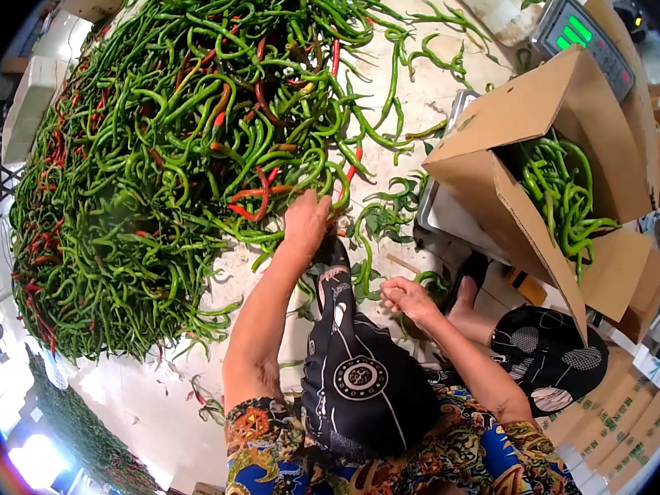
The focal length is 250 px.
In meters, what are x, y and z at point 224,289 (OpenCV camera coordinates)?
(-0.284, 0.112, 0.630)

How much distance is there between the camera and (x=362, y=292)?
614 millimetres

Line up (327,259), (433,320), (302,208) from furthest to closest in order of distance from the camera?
(327,259)
(302,208)
(433,320)

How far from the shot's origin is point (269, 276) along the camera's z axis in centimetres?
39.8

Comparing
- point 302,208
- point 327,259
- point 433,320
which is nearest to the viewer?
point 433,320

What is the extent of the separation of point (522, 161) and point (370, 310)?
1.607 feet

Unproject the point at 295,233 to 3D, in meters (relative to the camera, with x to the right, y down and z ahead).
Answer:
(-0.059, -0.024, 0.435)

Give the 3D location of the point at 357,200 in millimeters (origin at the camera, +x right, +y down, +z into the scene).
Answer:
(62, -105, 562)

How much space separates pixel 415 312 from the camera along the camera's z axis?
417 mm

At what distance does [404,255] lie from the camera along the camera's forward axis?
1.933 feet

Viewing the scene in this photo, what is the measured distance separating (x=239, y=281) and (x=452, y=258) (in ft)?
1.813

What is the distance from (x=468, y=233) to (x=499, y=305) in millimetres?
331

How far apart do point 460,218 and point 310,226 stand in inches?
12.14

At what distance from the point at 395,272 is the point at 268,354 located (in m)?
0.379

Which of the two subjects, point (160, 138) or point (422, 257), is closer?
point (160, 138)

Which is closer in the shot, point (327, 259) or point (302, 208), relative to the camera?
point (302, 208)

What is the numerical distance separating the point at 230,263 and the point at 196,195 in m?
0.198

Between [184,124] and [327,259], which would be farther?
[327,259]

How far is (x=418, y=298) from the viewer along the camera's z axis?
1.389 feet

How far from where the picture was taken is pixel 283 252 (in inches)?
16.54

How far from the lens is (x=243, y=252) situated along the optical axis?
60.0 centimetres

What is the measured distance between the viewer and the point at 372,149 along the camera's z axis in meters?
0.535

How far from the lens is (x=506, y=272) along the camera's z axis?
567 millimetres
